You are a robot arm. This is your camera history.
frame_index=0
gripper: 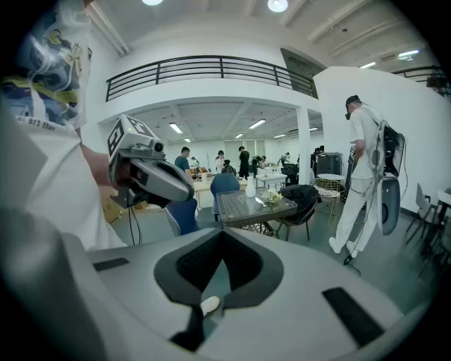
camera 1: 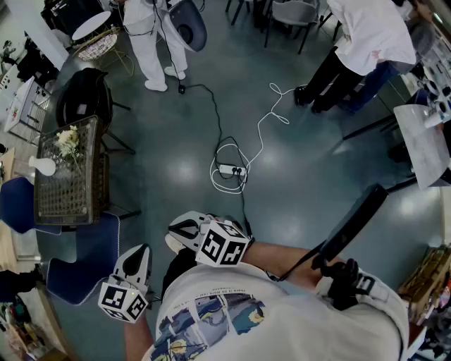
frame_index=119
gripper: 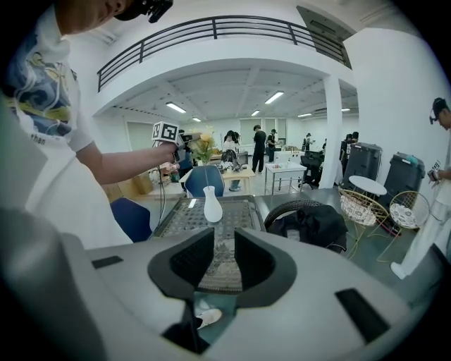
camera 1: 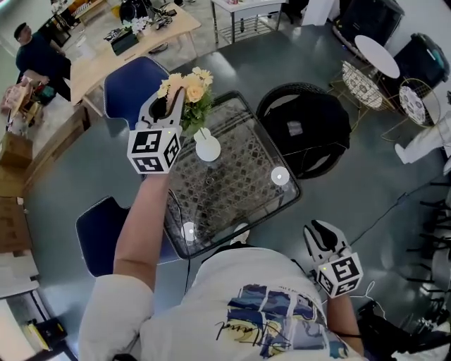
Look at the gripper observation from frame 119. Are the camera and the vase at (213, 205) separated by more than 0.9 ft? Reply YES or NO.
YES
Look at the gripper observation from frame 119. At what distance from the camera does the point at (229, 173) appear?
6.4 ft
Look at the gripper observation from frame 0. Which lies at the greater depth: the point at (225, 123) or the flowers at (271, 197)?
the point at (225, 123)
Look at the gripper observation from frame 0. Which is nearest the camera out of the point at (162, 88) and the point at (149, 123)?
the point at (162, 88)
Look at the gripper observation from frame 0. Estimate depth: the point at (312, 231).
4.0 ft
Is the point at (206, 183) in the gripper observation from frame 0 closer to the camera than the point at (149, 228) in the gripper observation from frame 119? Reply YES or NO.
NO
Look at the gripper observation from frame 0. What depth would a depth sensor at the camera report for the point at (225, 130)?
16.7 ft
